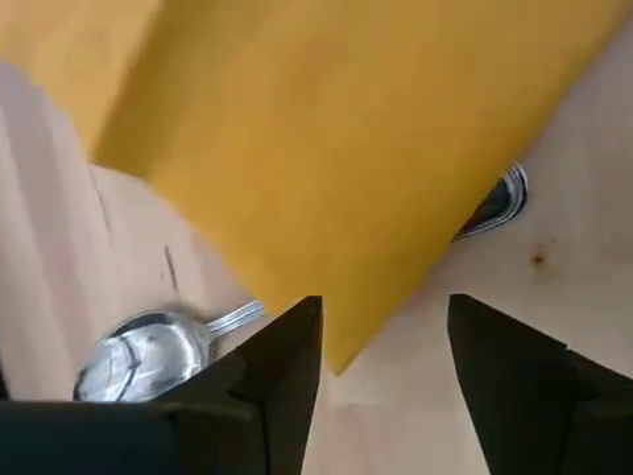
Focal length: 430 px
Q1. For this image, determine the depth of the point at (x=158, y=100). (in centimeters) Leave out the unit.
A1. 15.1

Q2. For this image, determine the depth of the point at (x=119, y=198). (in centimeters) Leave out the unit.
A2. 17.3

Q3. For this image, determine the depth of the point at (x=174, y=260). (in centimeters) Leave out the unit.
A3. 16.6

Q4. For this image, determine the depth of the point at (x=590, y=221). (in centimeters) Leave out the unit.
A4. 10.5

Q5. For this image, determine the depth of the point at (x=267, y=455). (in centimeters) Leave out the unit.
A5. 5.5

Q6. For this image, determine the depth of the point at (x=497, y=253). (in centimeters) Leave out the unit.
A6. 11.6

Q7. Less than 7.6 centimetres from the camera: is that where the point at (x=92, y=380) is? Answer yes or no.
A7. No.

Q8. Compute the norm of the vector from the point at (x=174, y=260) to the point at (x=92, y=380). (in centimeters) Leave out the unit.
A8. 5.0

